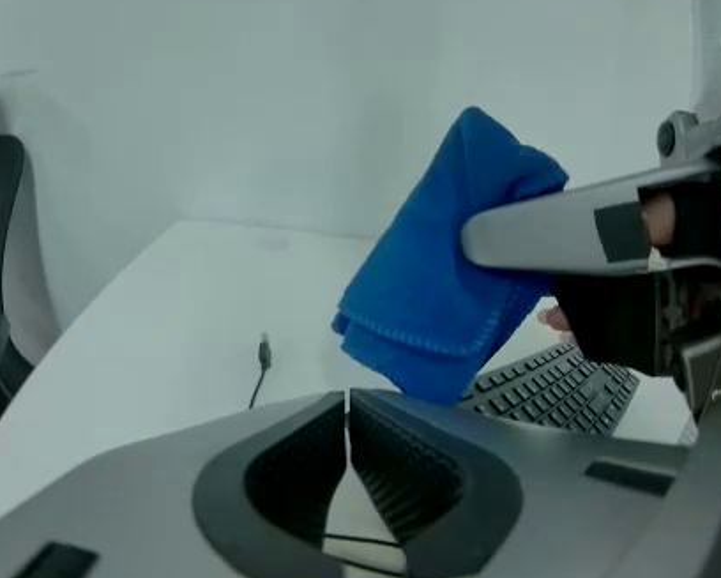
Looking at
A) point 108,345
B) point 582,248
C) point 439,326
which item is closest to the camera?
point 582,248

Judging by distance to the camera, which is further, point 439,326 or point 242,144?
point 242,144

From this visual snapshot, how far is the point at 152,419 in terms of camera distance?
0.485 ft

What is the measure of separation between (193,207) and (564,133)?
0.99m

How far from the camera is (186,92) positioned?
14.01 inches

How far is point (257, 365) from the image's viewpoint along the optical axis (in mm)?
220

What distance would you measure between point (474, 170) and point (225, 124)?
0.50 metres

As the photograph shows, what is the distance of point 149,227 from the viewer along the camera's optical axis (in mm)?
456

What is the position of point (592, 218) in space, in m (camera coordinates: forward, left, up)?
(0.070, -0.076, 0.021)

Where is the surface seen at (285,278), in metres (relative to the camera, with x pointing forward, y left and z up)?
(0.360, 0.104, 0.014)

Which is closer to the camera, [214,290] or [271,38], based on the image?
[214,290]

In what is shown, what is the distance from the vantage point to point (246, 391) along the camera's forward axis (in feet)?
0.64

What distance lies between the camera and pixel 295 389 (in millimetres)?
208

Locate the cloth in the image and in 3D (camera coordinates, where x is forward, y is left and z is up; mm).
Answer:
(449,255), at (119, -41, 15)

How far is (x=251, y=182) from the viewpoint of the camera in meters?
0.48

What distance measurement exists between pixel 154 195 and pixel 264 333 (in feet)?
1.40

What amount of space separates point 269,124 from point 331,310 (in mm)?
379

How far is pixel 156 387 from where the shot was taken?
0.17 meters
